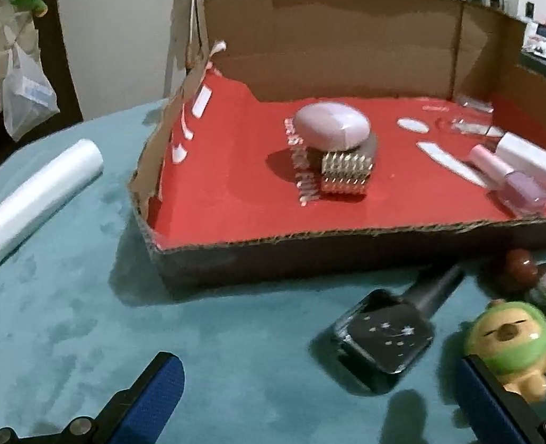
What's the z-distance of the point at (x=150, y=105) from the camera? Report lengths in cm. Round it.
42
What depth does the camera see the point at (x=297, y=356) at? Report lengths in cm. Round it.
13
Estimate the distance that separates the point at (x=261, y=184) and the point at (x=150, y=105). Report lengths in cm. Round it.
29
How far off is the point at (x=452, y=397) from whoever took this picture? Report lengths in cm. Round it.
11
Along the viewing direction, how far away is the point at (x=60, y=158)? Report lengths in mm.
247
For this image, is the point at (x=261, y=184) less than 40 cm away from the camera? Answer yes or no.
yes
